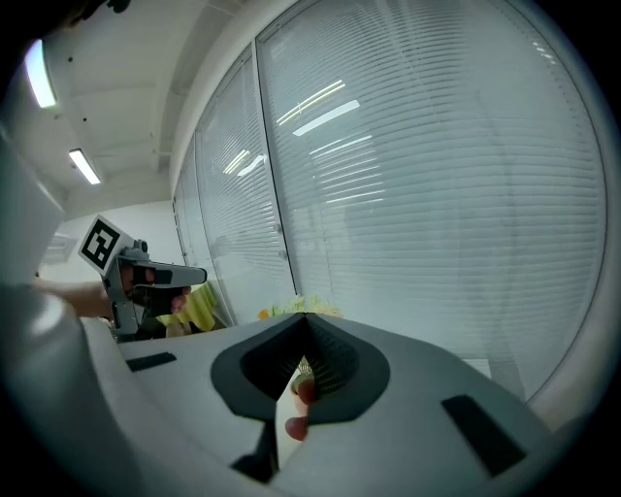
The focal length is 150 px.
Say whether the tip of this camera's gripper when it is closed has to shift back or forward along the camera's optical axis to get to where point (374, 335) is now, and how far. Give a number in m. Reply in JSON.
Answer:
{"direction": "back", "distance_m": 0.037}

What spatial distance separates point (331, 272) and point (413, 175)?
0.361 meters

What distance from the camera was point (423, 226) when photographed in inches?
11.28

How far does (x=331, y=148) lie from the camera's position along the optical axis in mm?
377

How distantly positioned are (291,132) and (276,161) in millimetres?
122

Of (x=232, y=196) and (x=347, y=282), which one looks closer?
(x=347, y=282)

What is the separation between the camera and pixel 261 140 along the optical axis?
524 millimetres

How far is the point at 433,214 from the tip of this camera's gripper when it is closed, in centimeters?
35.1

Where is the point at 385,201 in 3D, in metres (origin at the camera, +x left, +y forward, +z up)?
(-0.191, 0.329, 0.106)

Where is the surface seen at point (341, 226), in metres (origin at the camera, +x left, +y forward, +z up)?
(-0.097, 0.420, 0.052)

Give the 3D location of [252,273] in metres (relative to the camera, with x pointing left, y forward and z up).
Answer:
(0.317, 0.809, -0.166)

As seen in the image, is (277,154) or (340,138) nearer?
(340,138)

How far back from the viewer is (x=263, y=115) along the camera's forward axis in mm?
491

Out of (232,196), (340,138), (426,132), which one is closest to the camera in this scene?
(426,132)

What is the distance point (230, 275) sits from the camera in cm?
105.6

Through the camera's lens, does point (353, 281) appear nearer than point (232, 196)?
Yes

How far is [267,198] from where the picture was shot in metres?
0.584

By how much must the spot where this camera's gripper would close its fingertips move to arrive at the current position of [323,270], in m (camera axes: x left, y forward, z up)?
(-0.061, 0.389, -0.035)

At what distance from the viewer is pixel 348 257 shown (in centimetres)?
42.7

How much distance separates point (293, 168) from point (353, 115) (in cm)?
25.3

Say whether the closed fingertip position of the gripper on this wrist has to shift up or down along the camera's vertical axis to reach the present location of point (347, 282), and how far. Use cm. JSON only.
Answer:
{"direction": "down", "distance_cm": 6.9}

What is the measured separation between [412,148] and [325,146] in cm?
23.8

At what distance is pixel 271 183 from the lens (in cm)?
53.4

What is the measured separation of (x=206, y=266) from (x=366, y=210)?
1786mm

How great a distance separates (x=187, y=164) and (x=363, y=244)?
208.3cm

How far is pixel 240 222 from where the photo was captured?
770 mm

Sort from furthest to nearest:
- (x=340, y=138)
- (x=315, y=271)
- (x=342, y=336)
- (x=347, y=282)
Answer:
(x=315, y=271), (x=347, y=282), (x=340, y=138), (x=342, y=336)
